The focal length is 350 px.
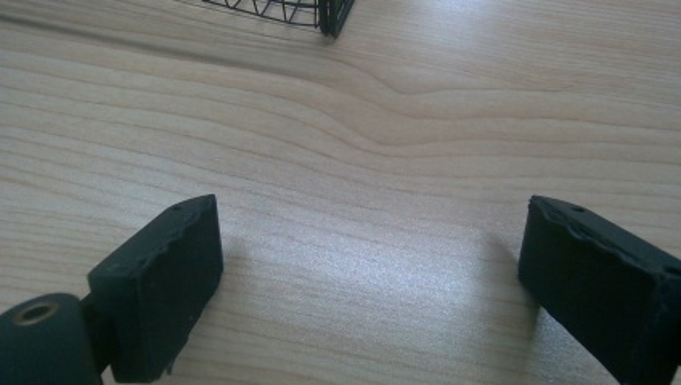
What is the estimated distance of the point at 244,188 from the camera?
114mm

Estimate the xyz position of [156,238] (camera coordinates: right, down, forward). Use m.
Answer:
(-0.034, 0.009, 0.065)

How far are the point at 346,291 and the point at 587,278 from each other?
5.8 cm

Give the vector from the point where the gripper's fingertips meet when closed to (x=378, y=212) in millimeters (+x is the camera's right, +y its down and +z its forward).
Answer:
(3, 0, -2)

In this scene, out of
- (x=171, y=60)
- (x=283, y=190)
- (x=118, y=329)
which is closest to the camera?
(x=118, y=329)

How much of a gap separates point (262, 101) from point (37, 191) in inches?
3.13

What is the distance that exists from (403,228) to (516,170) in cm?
4.5

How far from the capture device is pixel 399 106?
12.9 centimetres

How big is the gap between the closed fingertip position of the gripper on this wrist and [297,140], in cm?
3.6

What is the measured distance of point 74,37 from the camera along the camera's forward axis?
0.146m

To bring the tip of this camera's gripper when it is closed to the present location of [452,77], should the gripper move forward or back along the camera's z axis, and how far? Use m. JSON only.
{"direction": "forward", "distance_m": 0.023}

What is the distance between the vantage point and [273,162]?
118mm

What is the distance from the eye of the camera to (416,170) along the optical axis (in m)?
0.117

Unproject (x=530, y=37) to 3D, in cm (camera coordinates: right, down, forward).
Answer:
(8.0, -6.5, 14.6)

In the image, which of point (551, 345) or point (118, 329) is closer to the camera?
point (118, 329)

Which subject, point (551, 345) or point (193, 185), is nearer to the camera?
point (551, 345)

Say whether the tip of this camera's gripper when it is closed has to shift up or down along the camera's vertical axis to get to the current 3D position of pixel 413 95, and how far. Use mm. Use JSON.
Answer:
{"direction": "up", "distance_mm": 43}

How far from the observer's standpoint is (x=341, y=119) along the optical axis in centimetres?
12.7

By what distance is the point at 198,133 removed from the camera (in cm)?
12.4

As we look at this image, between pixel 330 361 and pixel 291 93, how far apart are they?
93 millimetres

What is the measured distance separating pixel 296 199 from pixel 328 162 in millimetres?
17

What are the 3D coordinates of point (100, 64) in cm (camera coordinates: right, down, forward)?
(-9.6, -5.1, 13.9)

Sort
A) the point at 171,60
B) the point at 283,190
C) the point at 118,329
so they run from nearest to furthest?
the point at 118,329, the point at 283,190, the point at 171,60

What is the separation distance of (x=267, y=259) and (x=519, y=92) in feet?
0.364

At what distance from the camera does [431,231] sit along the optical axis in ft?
0.352

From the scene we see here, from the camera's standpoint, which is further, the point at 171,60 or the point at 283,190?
the point at 171,60

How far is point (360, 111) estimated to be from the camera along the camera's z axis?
12.8 cm
